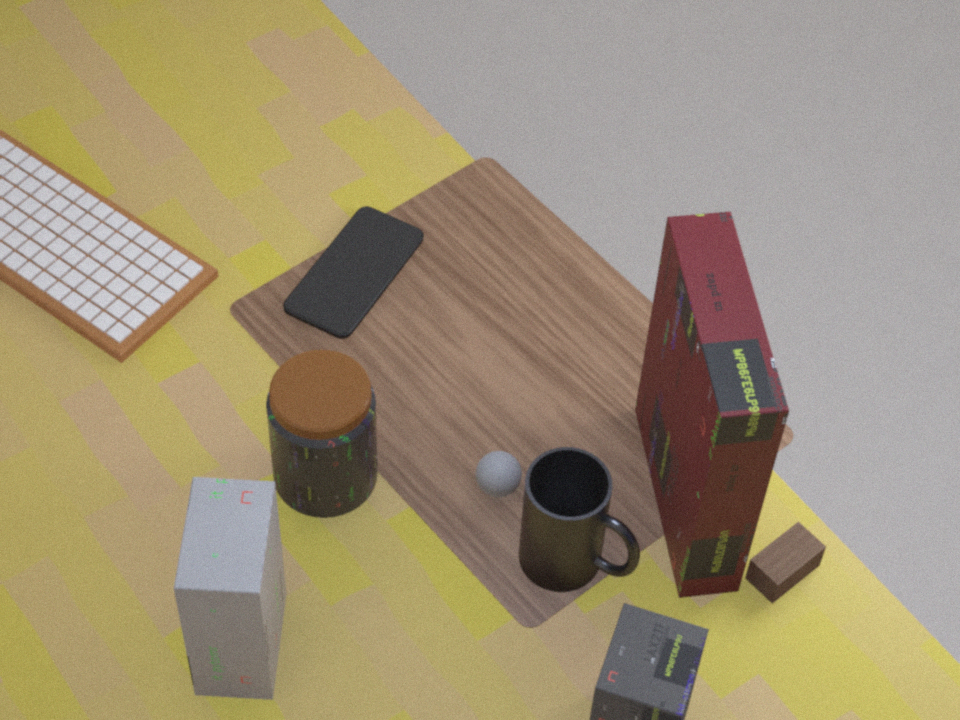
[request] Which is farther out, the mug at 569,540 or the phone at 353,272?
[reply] the phone
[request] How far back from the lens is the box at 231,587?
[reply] 1.36 m
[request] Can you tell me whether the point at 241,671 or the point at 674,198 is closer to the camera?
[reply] the point at 241,671
